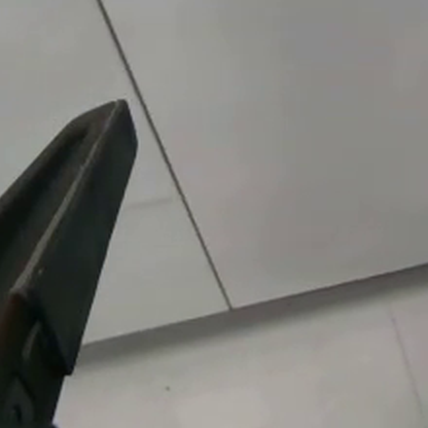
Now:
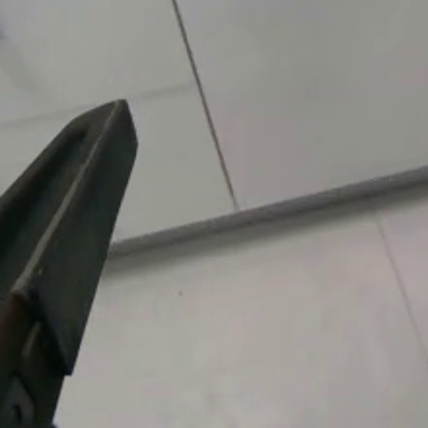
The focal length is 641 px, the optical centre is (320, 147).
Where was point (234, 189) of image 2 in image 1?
[226, 288]
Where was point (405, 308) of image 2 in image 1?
[419, 416]
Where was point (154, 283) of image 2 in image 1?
[138, 375]
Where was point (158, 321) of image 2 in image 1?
[141, 423]
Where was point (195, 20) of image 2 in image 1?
[176, 135]
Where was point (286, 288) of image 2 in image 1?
[286, 387]
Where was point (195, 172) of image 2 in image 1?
[181, 277]
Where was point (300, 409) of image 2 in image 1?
out of view
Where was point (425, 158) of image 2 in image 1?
out of view
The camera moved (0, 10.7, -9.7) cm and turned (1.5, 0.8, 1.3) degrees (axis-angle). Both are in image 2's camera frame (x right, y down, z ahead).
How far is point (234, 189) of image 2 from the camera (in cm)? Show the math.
Same point in image 1: (226, 288)
Lens distortion: small
Corrected for the turn = (226, 288) rotated by (-1.5, -0.8, -1.3) degrees = (220, 308)
Shift in y = 308 - 189 = 119 px
Pixels from centre = 308 - 147 = 161 px
Depth = (focal length * move down - pixels from centre * move ahead) / shift = (641 * 10.7 - 161 * (-9.7)) / 119 = (6858.7 - (-1561.7)) / 119 = 8420.4 / 119 = 70.8 cm
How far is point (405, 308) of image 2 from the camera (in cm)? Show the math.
Same point in image 1: (419, 416)
Lens distortion: small
Corrected for the turn = (419, 416) rotated by (-1.5, -0.8, -1.3) degrees = (417, 433)
Shift in y = 433 - 308 = 125 px
Pixels from centre = 433 - 147 = 286 px
Depth = (focal length * move down - pixels from centre * move ahead) / shift = (641 * 10.7 - 286 * (-9.7)) / 125 = (6858.7 - (-2774.2)) / 125 = 9632.9 / 125 = 77.1 cm
